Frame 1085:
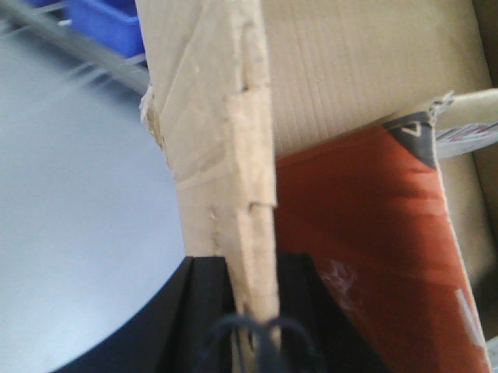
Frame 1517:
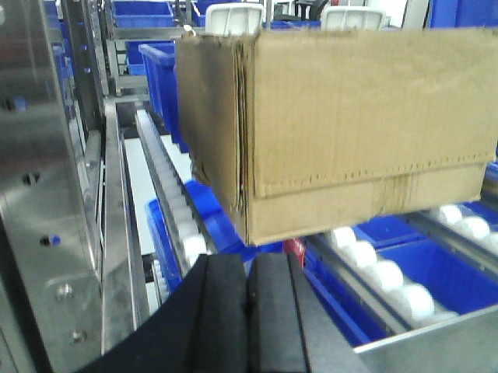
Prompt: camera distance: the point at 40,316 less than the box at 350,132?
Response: yes

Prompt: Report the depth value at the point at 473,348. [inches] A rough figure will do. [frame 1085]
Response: 6 in

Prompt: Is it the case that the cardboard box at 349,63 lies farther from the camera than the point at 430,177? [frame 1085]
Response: yes

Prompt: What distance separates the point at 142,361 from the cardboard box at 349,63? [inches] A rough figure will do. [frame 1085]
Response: 11 in

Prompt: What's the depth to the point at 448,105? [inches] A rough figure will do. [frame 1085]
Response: 5 in

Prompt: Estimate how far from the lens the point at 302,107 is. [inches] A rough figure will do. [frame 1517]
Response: 13 in

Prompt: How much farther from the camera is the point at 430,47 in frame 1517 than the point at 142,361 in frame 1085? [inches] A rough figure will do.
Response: 11 in

